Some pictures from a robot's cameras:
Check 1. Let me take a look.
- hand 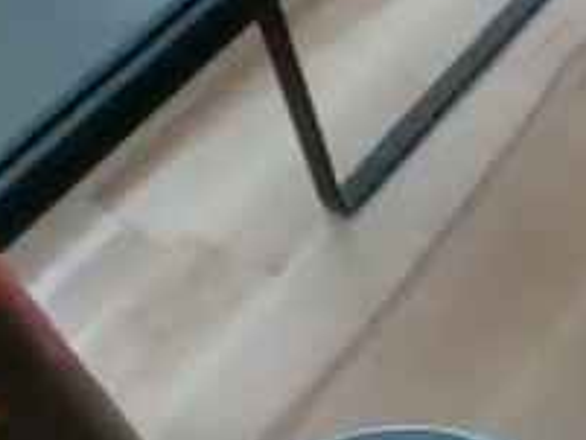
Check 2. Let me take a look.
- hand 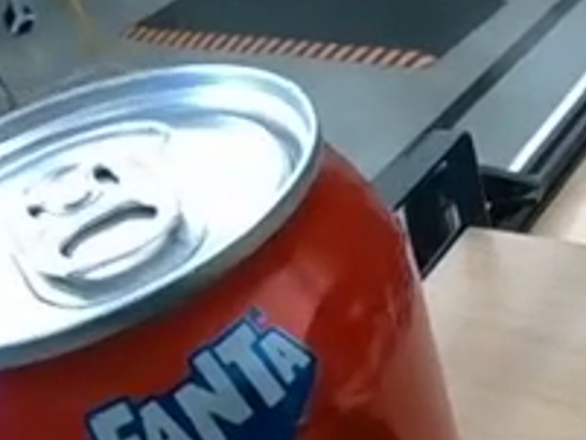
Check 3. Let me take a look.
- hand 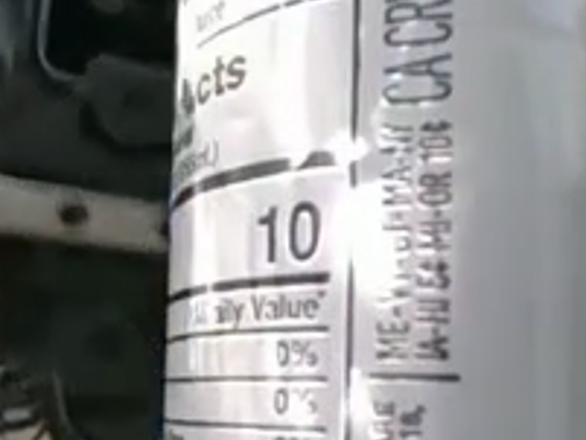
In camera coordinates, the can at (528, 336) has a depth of five centimetres.
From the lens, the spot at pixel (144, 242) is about twenty centimetres away.
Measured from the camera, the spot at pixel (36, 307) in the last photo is twenty centimetres away.
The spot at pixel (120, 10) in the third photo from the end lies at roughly one hundred ninety-five centimetres from the camera.
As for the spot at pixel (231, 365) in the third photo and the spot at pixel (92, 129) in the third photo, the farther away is the spot at pixel (92, 129) in the third photo.
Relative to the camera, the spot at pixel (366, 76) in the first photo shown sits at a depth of thirty-seven centimetres.
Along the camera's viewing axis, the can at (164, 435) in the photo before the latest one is nine centimetres out.
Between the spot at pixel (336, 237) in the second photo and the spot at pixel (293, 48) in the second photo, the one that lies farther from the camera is the spot at pixel (293, 48) in the second photo.
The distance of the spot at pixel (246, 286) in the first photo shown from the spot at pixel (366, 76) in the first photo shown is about ten centimetres.
